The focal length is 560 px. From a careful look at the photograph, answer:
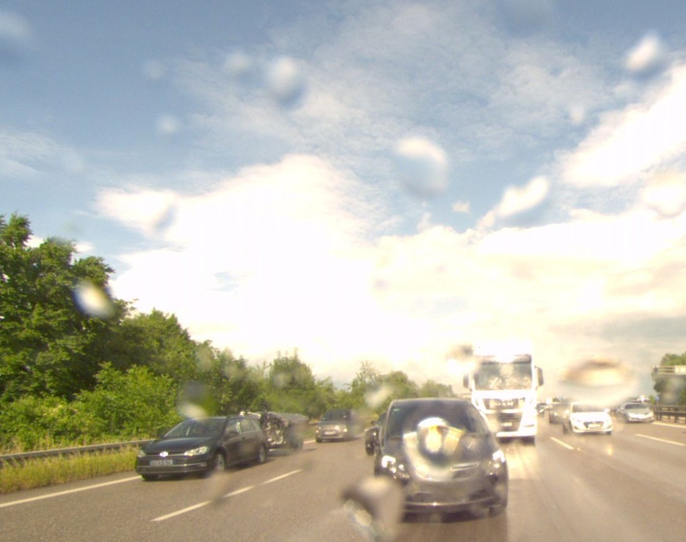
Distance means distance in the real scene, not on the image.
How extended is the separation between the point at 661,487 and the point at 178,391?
2353cm

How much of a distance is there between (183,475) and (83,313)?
15889 mm

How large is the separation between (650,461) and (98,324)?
23289mm

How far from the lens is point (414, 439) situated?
8942 millimetres

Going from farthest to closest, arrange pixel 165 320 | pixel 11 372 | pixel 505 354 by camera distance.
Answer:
1. pixel 165 320
2. pixel 11 372
3. pixel 505 354

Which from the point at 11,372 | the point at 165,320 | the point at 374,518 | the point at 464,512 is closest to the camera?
the point at 464,512

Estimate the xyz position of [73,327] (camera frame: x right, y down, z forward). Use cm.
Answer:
(-1086, 277, 2731)

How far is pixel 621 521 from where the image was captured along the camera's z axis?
20.4ft

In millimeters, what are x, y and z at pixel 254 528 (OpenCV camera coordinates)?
(-1234, 3582, 7780)

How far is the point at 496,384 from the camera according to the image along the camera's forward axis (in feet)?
70.5

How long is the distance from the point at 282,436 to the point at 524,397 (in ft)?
27.9

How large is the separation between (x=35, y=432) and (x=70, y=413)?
5.09 ft

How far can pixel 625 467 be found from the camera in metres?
10.9

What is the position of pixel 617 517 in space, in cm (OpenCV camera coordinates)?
(368, 324, 643)

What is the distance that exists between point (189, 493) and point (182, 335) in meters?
29.3

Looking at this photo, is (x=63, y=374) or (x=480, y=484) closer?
(x=480, y=484)

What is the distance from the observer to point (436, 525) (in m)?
6.64

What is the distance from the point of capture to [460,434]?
877 cm

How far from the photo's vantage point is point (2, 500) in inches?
495

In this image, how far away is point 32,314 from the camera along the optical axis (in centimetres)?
2553

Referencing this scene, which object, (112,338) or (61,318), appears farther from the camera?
(112,338)

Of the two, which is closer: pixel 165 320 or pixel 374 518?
pixel 374 518

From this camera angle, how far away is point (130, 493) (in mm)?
12349
